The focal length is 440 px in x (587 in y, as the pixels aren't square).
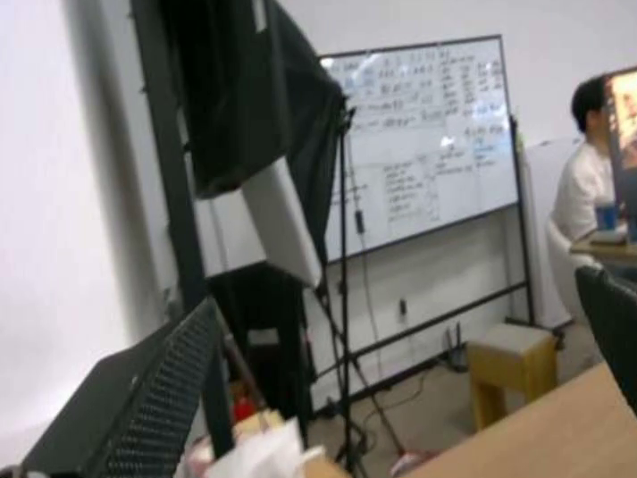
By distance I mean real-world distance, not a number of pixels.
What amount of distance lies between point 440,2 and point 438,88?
562mm

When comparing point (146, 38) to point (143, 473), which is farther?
point (146, 38)

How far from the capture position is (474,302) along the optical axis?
318.5cm

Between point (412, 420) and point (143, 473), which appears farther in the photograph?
point (412, 420)

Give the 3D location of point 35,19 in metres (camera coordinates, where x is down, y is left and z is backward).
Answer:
(-0.173, 0.296, -0.489)

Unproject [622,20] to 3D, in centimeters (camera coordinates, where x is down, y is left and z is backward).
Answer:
(-144.0, -266.6, -362.1)

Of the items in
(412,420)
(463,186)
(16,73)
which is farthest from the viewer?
(463,186)

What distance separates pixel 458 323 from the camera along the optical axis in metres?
3.136

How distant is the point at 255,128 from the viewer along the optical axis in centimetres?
56.3

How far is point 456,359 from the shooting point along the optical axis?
3032 mm

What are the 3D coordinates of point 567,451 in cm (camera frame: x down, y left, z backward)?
(24.2, -37.8, -61.7)

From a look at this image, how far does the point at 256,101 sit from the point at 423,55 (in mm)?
2432

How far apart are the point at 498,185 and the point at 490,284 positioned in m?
0.626

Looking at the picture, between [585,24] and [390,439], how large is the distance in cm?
305.3

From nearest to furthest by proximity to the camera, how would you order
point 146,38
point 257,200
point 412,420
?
point 146,38, point 257,200, point 412,420

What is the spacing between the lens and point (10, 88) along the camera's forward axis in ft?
1.587

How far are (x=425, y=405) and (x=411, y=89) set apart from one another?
1.470 m

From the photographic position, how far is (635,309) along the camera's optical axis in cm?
8.9

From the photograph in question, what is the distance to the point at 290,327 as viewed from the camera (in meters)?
2.211

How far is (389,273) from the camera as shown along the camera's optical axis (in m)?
2.910

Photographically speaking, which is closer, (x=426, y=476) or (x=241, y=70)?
(x=241, y=70)

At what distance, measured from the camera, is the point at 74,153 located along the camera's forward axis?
1.649 ft

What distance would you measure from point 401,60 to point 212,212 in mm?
1332
